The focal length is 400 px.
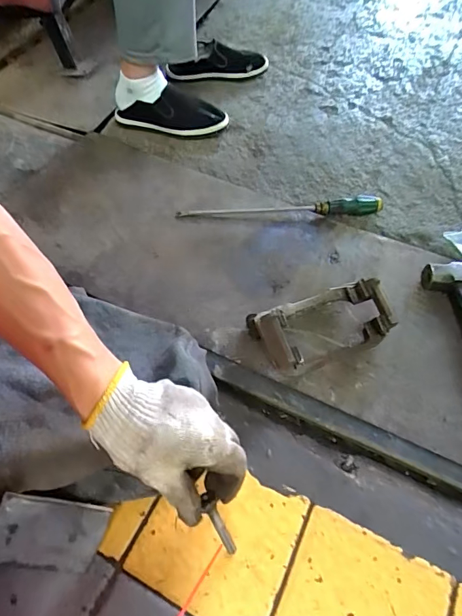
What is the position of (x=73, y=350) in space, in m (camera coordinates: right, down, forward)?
(-0.128, 0.035, 0.328)

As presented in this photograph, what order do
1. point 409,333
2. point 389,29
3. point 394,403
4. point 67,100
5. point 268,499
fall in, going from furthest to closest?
point 389,29 → point 67,100 → point 409,333 → point 394,403 → point 268,499

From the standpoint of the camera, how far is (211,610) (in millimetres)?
390

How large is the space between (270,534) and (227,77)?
1050 mm

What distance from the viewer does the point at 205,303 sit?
24.99 inches

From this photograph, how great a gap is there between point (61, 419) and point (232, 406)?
22.0 centimetres

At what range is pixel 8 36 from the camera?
103.3 cm

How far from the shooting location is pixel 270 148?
878 millimetres

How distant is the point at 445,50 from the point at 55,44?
1.051 m

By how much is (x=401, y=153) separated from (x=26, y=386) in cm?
84.2

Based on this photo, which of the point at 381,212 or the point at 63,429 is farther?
the point at 381,212

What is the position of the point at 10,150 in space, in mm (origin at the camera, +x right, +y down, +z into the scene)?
(-460, -328, 836)

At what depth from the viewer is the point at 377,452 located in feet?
1.689

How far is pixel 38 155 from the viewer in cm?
82.6

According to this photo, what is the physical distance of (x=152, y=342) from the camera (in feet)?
1.681

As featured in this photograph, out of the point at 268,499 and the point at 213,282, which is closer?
the point at 268,499

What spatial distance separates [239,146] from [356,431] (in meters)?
0.654

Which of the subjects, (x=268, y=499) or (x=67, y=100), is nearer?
(x=268, y=499)

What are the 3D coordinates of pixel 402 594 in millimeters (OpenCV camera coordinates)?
(170, 285, 399)

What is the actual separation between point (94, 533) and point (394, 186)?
78.2 cm

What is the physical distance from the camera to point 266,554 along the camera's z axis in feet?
1.373

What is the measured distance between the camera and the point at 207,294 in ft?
2.111

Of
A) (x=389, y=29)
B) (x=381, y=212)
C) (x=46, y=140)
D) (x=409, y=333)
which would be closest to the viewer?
(x=409, y=333)
